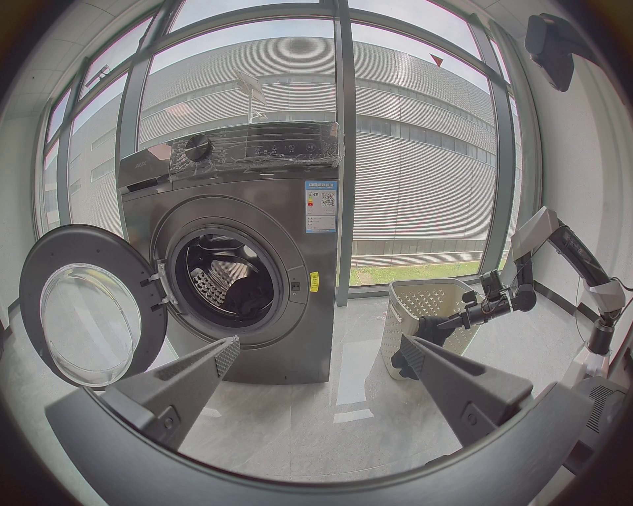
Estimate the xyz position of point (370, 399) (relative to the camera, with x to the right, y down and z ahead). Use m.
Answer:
(0.204, 0.550, 0.508)

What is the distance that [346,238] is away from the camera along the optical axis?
92.6cm

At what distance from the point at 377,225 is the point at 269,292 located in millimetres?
797

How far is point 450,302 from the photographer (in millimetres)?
671

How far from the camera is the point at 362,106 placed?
76.0cm

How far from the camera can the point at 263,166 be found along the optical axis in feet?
1.019

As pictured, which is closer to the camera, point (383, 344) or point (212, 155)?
point (212, 155)

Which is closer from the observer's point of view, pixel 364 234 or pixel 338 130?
pixel 338 130

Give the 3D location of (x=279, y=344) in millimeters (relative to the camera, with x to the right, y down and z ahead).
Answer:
(-111, 279, 479)

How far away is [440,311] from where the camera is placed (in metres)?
0.703

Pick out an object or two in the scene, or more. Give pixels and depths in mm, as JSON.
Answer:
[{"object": "drum", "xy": [247, 295], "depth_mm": 528}]

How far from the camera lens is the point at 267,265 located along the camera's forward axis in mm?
398

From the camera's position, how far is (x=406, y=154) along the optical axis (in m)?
0.882

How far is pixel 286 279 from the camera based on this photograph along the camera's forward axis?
416mm

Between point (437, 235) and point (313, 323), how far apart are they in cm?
115.6

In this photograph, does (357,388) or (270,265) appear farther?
(357,388)

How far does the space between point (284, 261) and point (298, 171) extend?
0.666ft

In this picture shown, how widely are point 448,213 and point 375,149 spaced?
0.730m
